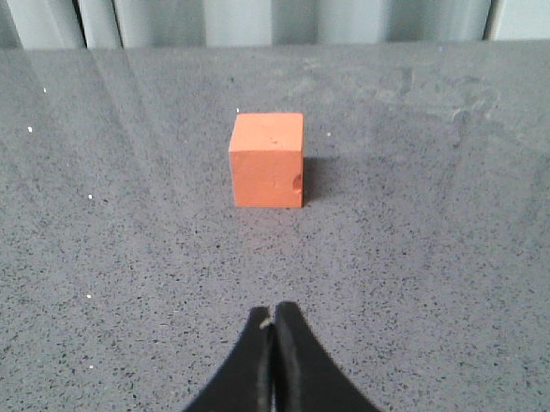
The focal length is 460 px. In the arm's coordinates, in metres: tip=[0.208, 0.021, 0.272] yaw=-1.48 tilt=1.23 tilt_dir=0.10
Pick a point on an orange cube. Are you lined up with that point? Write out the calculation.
Orange cube: at (267, 171)
Where the gripper would land if it went straight down: below the picture
Gap right in the picture ≈ -0.016 m
Gap up in the picture ≈ 0.247 m
Picture right, in the arm's axes = (cos(yaw), sin(yaw)) = (cos(-1.48), sin(-1.48)) = (0.091, -0.996)
Picture up, in the arm's axes = (-sin(yaw), cos(yaw)) = (0.996, 0.091)
Move = gap right · picture right + gap up · picture up = -0.016 · (0.091, -0.996) + 0.247 · (0.996, 0.091) = (0.245, 0.038) m
Goal = tip + move = (0.208, 0.021) + (0.245, 0.038) = (0.453, 0.059) m
Distance to move = √(0.245² + 0.038²) = 0.248 m
Lined up (within 0.02 m)? 0.248 ≥ 0.02, so no
